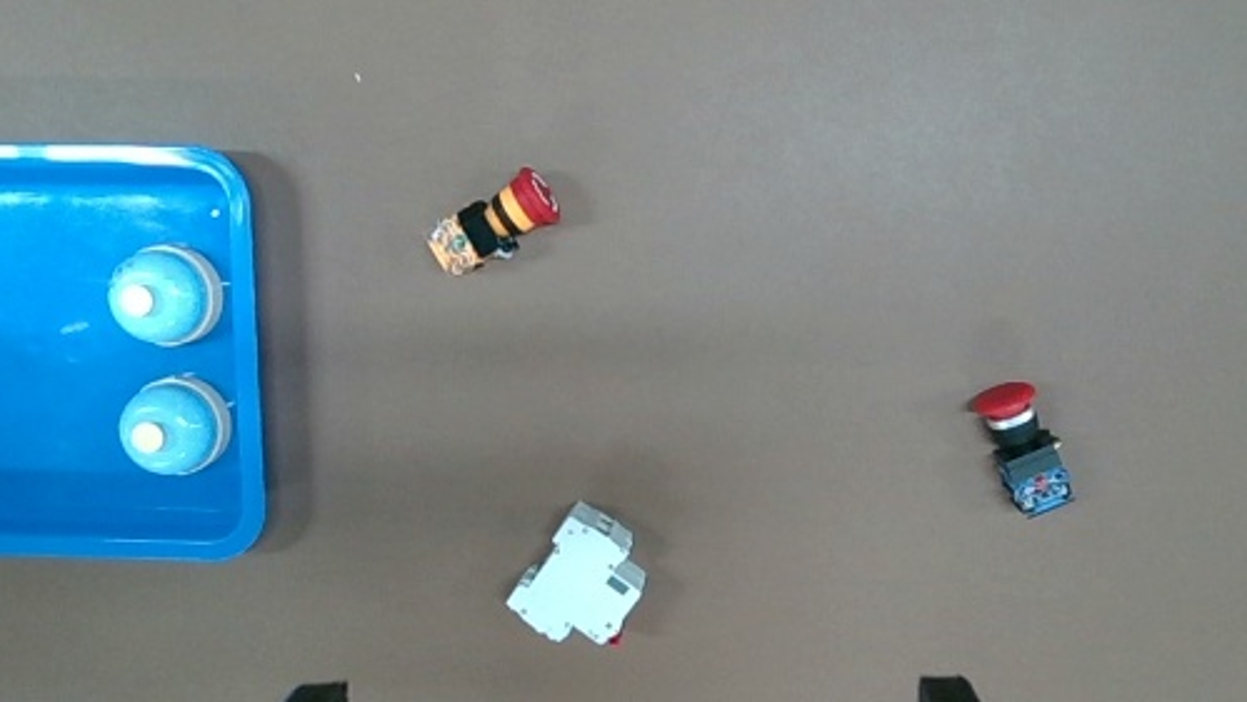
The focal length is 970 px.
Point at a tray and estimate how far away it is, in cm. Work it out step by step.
Location: (11, 465)
Edges: (78, 146), (78, 555)
Apparent size = 555 - 146 = 409 px
Real size ~ 26.2 cm
Depth = focal length * real size / apparent size = 970 * 26.2 / 409 = 62.1 cm
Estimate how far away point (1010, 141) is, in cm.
59.1
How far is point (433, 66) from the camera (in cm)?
60.1
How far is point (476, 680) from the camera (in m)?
0.656
